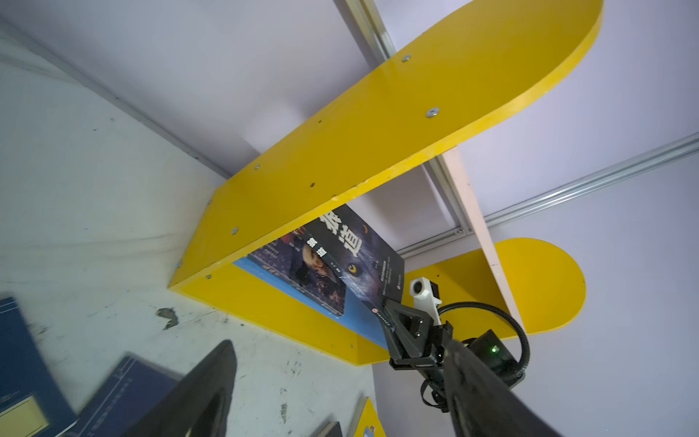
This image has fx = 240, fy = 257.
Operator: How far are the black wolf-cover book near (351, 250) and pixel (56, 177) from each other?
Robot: Close to 38.8 cm.
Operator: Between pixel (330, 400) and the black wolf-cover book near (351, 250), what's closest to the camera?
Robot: The black wolf-cover book near (351, 250), I think.
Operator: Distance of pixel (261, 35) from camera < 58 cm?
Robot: yes
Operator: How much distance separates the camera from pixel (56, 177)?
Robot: That's 30.2 cm.
